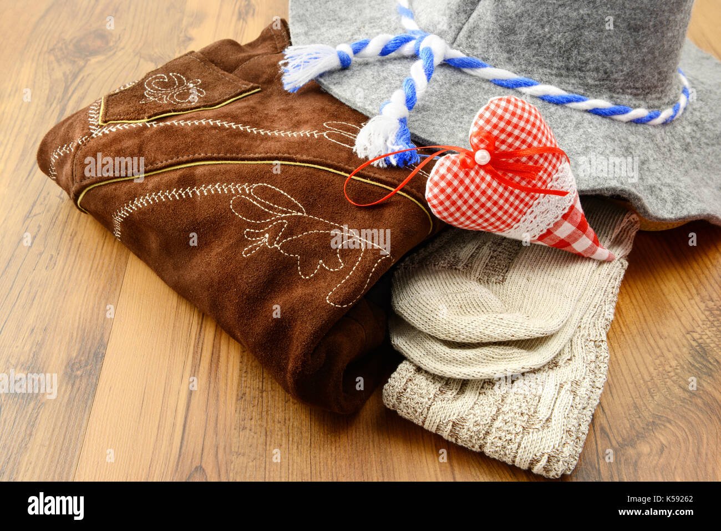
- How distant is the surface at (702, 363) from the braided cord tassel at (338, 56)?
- 12.2 inches.
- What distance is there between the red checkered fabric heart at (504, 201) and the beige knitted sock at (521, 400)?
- 4.5 inches.
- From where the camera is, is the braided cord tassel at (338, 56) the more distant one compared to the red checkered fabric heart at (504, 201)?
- Yes.
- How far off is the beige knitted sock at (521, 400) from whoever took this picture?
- 18.3 inches.
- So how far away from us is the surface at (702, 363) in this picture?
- 20.0 inches.
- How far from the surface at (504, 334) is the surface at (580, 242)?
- 3.2 inches.
